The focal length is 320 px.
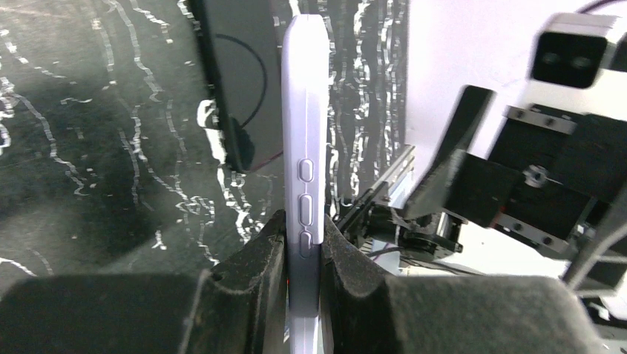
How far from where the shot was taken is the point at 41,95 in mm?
150

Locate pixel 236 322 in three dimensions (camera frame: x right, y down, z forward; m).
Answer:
(-0.012, 0.022, 0.049)

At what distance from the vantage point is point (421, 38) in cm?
66.2

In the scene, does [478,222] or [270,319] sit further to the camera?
[478,222]

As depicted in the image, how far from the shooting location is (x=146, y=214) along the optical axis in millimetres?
207

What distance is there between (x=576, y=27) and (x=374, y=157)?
36.8 centimetres

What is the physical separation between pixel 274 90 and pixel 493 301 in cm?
27.3

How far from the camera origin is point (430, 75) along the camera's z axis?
0.681 m

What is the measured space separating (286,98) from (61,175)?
0.146 m

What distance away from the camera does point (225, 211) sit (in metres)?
0.270

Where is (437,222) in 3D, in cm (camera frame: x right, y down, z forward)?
(18.7, 6.9, 48.7)

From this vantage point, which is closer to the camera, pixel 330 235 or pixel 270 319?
pixel 270 319

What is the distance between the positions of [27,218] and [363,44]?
1.415 ft

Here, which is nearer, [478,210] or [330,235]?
[330,235]

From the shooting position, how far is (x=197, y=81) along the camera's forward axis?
0.226 metres

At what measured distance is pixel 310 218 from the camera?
0.329 feet

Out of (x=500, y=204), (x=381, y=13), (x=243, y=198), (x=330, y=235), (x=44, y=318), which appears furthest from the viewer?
(x=381, y=13)

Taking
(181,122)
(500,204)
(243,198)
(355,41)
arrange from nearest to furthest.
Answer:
(181,122), (500,204), (243,198), (355,41)

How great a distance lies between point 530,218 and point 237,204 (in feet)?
0.768

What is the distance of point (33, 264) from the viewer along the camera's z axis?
156mm

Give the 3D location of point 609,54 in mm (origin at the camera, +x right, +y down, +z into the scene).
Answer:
(187, -77, 205)

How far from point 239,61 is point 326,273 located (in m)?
0.201

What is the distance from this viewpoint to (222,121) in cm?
24.6
